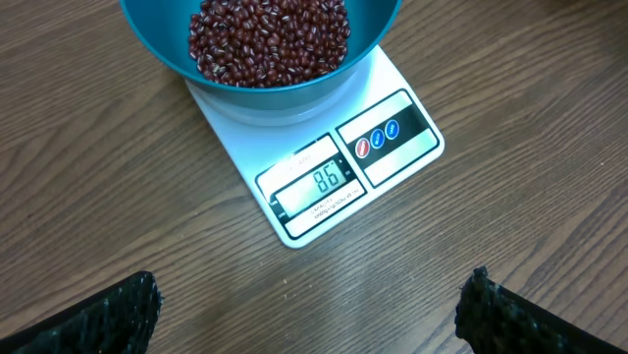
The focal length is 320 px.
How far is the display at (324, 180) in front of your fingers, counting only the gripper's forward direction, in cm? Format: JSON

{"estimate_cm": 14.5}

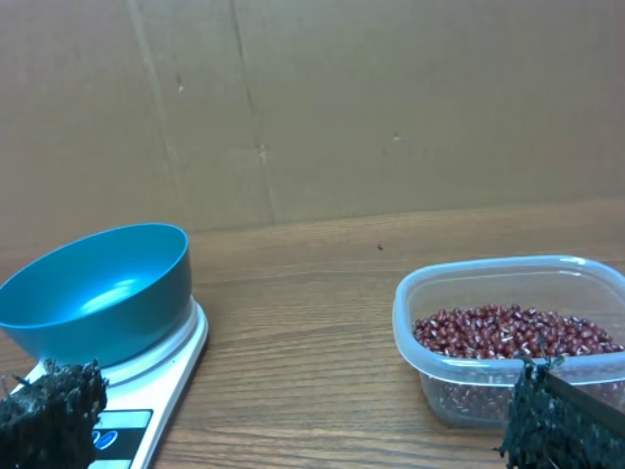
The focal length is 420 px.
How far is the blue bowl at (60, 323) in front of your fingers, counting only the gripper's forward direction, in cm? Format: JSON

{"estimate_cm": 17.0}

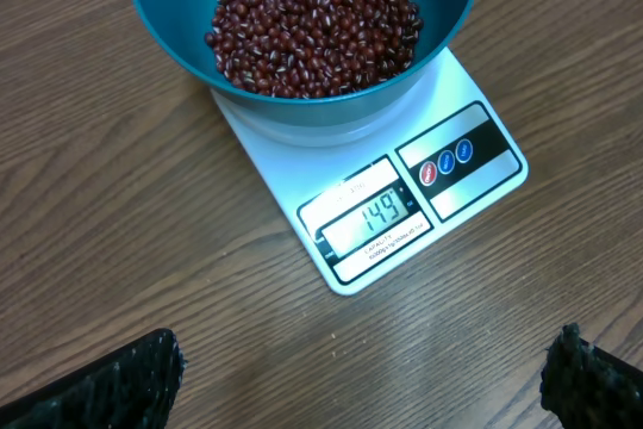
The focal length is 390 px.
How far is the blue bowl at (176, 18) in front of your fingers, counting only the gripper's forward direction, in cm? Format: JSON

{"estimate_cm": 15.5}

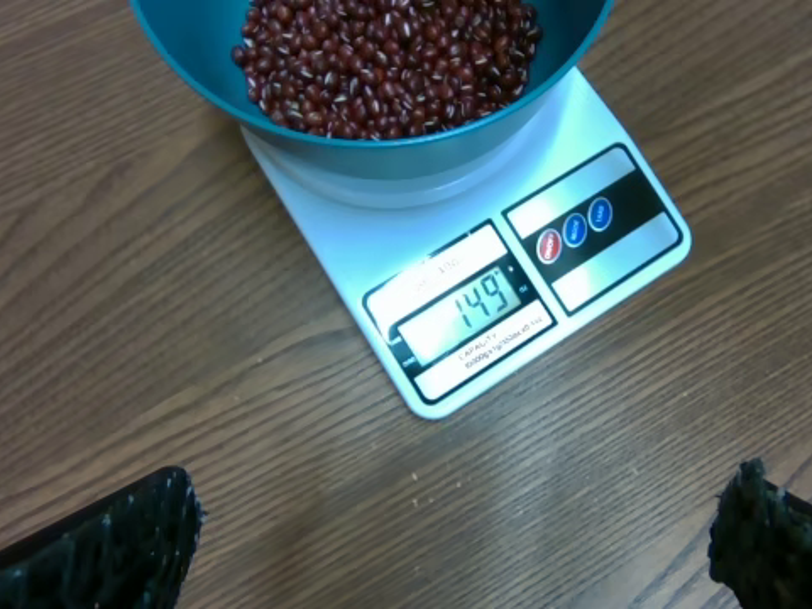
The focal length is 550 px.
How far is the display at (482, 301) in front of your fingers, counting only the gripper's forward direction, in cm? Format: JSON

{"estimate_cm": 14.7}

